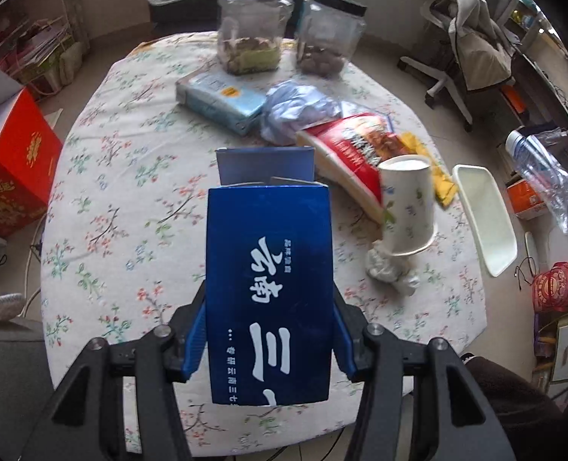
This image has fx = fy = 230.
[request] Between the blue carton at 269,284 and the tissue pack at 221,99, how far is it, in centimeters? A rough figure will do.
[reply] Approximately 23 cm
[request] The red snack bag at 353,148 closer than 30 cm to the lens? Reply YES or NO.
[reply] YES
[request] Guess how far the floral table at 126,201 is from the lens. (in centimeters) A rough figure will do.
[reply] Approximately 21 cm
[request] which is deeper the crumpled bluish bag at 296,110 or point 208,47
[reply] Point 208,47
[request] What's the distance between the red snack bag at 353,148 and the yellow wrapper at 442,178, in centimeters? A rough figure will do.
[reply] Approximately 22 cm
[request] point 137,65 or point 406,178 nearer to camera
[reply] Point 406,178
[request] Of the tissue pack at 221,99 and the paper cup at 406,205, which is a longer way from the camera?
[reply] The tissue pack
